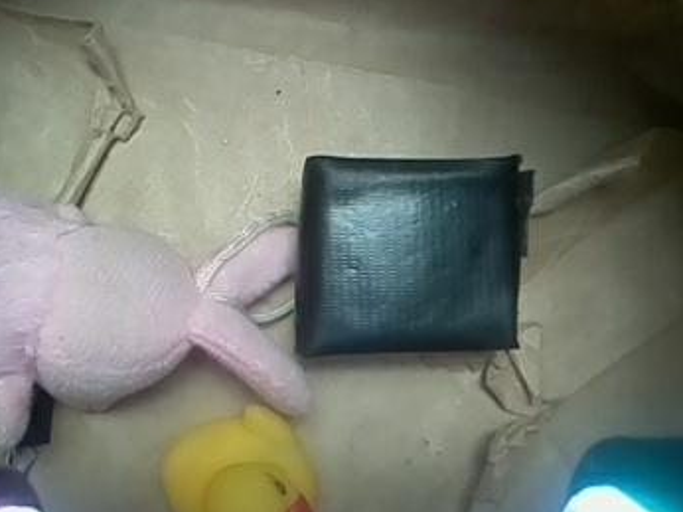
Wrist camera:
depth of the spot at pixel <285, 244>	14.9 cm
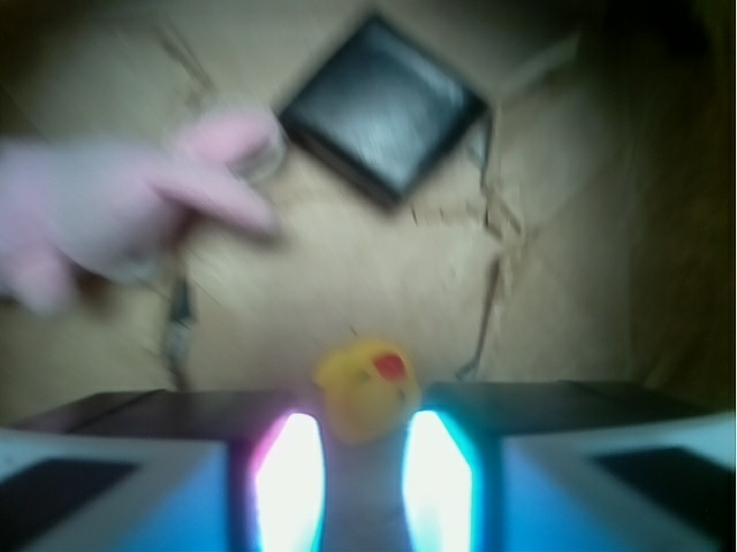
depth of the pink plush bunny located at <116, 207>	9.3 cm
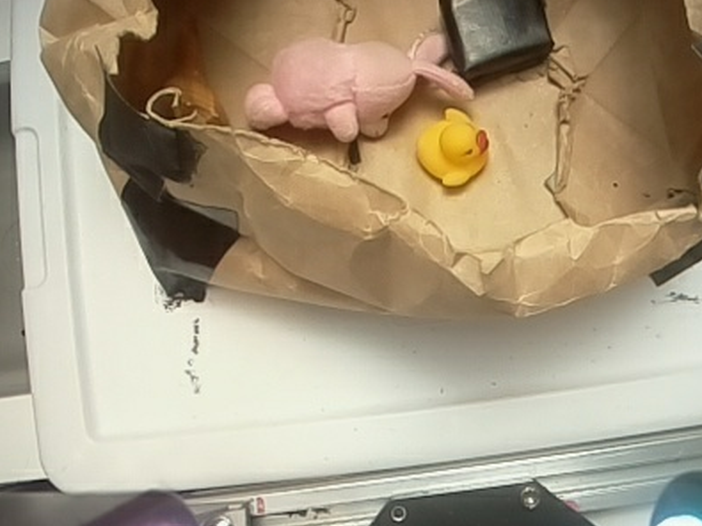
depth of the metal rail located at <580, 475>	27.0 cm
